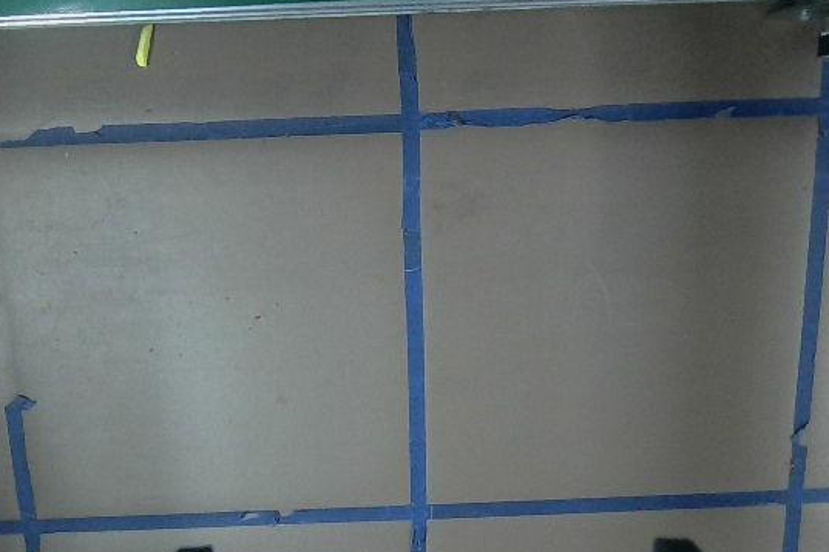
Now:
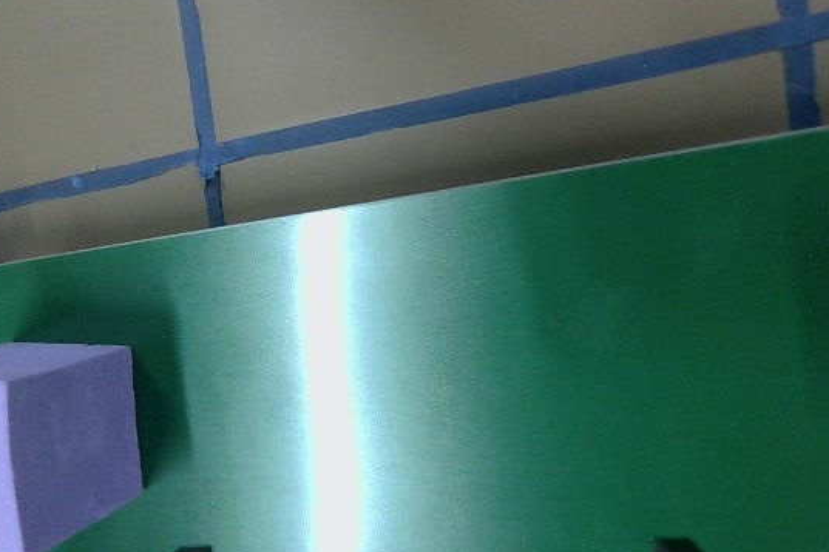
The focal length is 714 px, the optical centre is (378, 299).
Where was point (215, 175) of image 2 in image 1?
out of view
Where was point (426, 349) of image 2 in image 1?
out of view
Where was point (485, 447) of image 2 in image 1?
out of view
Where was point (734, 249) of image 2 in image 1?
out of view
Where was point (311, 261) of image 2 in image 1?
out of view
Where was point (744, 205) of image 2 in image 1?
out of view
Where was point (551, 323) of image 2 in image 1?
out of view
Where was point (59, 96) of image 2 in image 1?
out of view
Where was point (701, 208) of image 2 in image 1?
out of view
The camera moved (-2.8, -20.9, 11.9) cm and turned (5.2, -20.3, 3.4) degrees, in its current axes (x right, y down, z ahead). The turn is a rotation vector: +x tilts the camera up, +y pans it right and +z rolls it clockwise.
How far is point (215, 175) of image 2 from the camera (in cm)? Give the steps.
Match in image 1: out of view, so can't triangulate
Estimated depth ≈ 32.9 cm
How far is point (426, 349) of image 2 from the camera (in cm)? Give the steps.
Match in image 1: out of view, so can't triangulate
Estimated depth ≈ 23.3 cm
